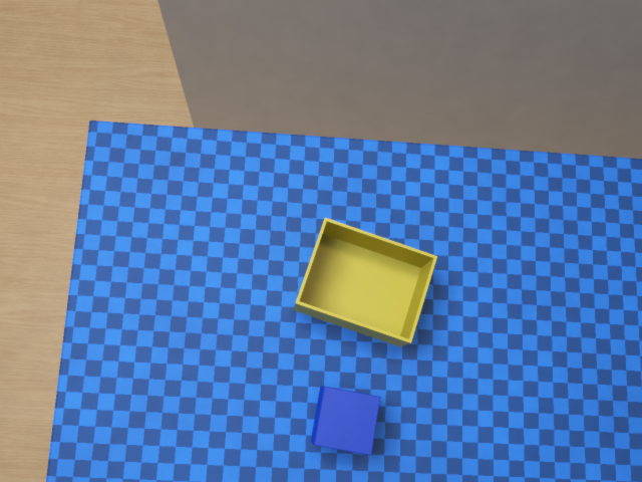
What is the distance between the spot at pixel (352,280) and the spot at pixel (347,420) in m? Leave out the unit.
0.12
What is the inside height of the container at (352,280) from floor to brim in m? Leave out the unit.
0.05
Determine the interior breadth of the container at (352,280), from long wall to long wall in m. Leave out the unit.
0.07
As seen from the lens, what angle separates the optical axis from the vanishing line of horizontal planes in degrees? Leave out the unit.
77
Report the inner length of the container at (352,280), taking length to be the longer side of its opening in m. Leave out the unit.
0.09
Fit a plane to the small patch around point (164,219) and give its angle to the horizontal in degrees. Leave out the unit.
0
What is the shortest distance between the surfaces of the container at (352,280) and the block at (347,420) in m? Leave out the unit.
0.04
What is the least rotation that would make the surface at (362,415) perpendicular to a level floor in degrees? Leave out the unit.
90
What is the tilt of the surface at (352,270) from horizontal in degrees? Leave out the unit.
0
